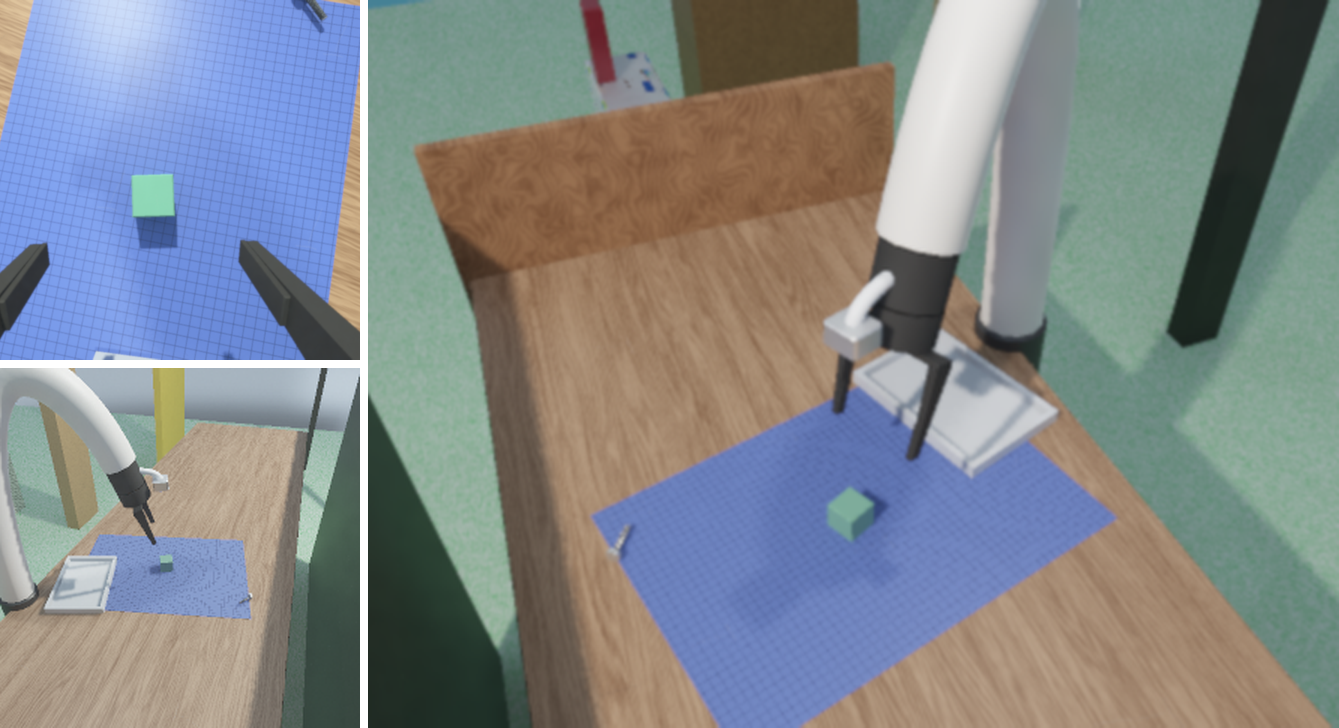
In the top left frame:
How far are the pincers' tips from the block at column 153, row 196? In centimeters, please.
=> 8.4 centimeters.
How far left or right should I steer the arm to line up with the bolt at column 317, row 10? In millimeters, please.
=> Right 158 millimeters.
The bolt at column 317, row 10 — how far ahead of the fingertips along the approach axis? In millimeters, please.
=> 157 millimeters.
